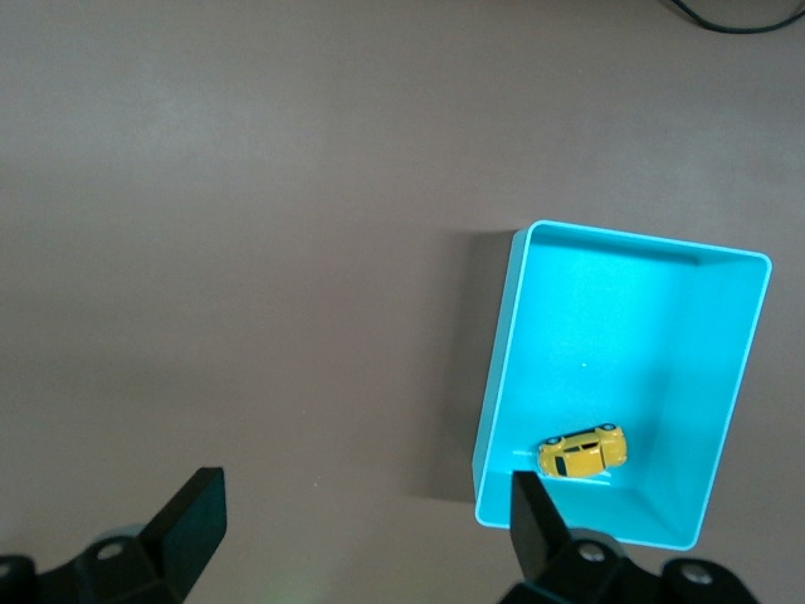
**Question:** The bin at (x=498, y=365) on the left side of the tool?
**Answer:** no

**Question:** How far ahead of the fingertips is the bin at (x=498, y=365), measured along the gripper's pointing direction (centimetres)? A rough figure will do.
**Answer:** Estimated 34 centimetres.

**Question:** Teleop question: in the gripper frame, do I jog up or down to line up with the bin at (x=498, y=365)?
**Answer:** It's down.

